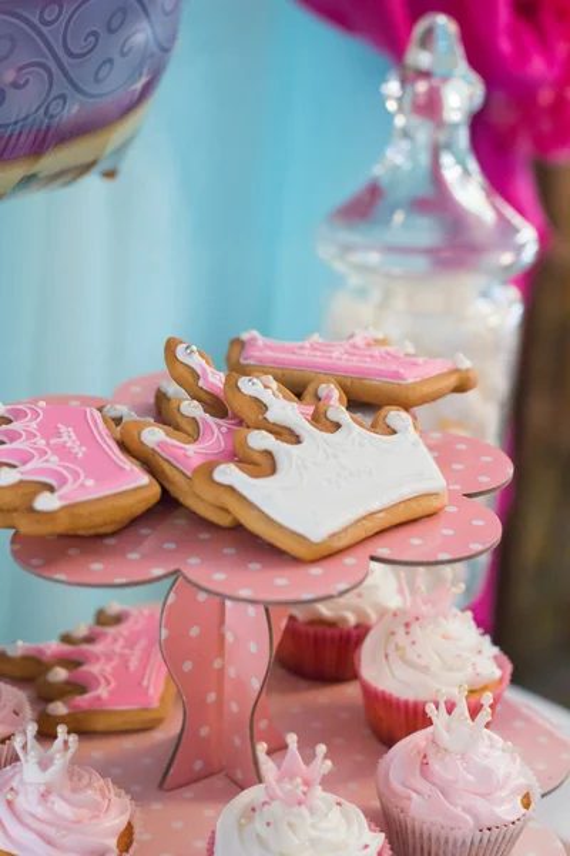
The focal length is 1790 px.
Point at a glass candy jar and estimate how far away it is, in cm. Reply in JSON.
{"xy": [433, 246], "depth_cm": 102.7}
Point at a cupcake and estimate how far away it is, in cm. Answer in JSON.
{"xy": [425, 661], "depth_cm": 79.2}
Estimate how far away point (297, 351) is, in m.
0.764
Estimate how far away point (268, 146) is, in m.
1.199
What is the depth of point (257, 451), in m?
0.658
